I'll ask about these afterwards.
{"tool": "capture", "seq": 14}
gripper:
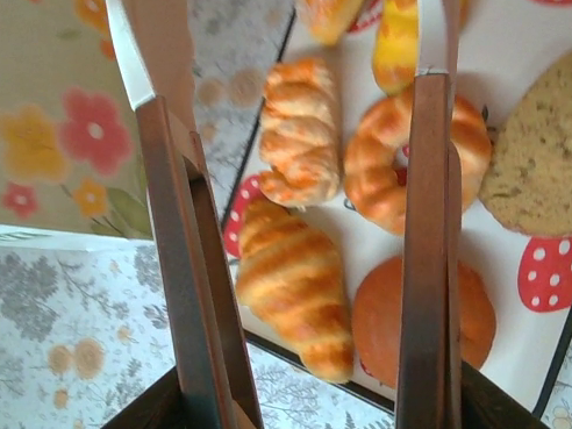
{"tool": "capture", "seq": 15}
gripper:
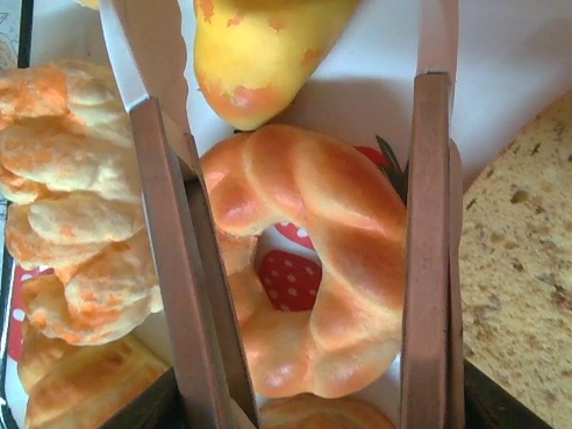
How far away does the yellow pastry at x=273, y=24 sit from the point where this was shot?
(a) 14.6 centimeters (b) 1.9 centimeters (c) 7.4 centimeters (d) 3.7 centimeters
(a)
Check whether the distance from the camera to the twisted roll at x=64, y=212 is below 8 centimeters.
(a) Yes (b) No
(b)
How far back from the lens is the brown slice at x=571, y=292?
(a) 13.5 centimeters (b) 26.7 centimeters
(a)
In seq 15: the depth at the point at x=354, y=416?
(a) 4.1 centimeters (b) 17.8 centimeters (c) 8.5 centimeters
(b)
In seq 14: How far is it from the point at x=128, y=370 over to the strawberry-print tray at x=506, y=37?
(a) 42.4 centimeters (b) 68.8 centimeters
(a)
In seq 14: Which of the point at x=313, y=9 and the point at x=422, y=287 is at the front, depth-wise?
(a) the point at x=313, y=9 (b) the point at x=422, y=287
(b)
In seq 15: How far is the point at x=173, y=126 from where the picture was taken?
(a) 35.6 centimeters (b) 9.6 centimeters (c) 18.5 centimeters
(b)
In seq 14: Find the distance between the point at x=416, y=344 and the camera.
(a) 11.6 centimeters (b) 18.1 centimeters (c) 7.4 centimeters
(c)
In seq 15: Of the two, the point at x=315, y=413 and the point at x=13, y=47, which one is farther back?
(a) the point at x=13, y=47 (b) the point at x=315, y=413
(a)
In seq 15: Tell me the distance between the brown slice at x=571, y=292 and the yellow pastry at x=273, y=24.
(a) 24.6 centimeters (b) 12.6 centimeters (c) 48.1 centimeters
(b)
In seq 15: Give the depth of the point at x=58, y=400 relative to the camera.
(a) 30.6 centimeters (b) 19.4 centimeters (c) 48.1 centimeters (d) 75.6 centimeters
(b)
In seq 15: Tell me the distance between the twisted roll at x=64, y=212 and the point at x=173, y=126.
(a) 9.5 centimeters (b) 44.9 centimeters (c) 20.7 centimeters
(a)
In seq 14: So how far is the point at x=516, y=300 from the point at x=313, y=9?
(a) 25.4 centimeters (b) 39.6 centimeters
(a)
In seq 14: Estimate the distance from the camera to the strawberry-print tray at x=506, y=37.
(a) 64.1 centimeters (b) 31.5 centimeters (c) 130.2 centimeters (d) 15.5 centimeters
(b)
